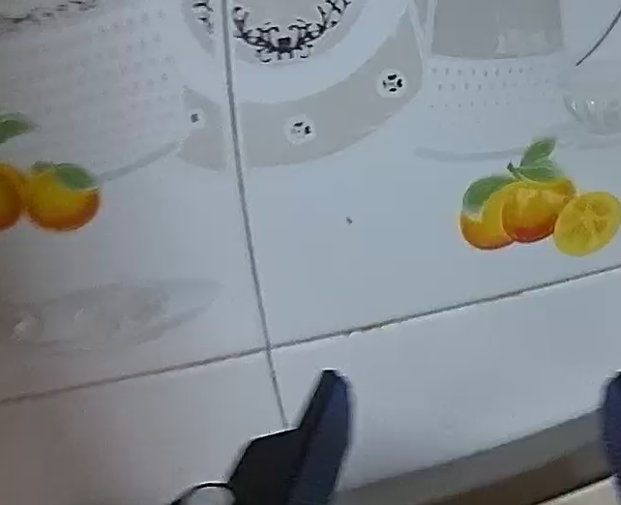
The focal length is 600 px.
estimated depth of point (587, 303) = 32 centimeters
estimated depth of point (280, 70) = 23 centimeters
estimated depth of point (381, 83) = 24 centimeters
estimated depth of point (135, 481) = 30 centimeters
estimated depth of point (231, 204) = 25 centimeters
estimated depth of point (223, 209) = 25 centimeters
